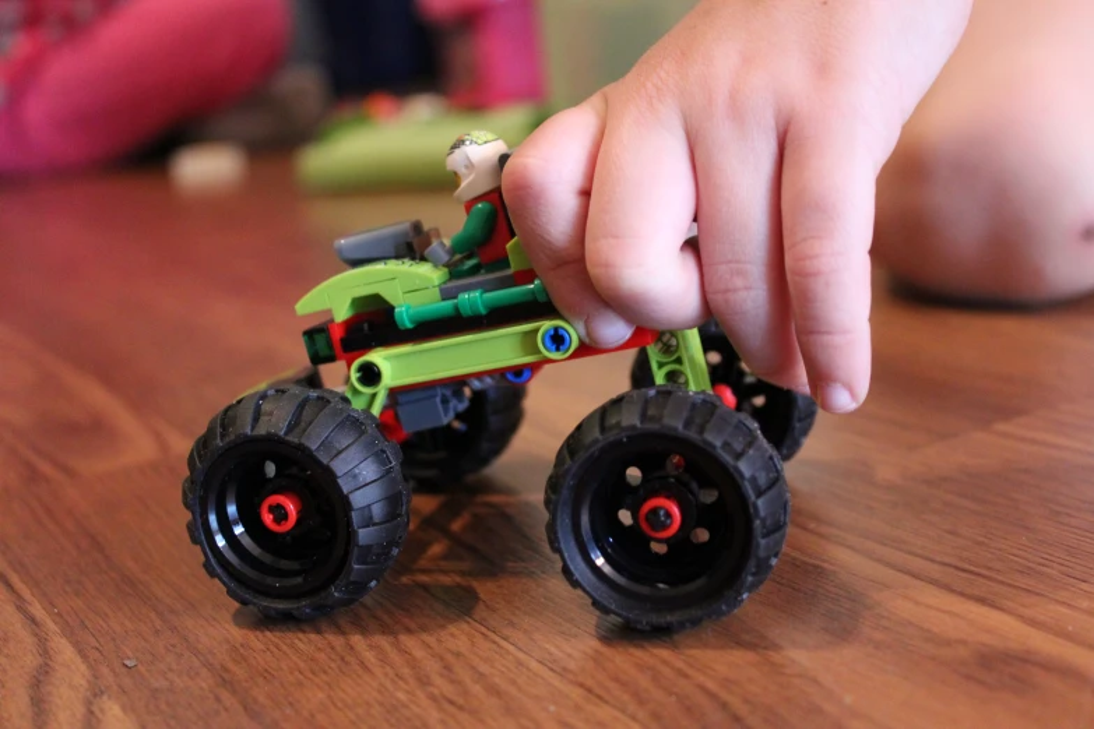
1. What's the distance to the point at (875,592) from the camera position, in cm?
Approximately 28.2 cm.
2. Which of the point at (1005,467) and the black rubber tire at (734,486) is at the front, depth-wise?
The black rubber tire at (734,486).
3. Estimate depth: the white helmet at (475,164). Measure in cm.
Approximately 30.1 cm.
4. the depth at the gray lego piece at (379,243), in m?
Approximately 0.312 m.
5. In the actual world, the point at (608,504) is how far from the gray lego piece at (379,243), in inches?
Approximately 2.8 in.
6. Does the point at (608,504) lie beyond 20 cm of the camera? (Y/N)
Y.
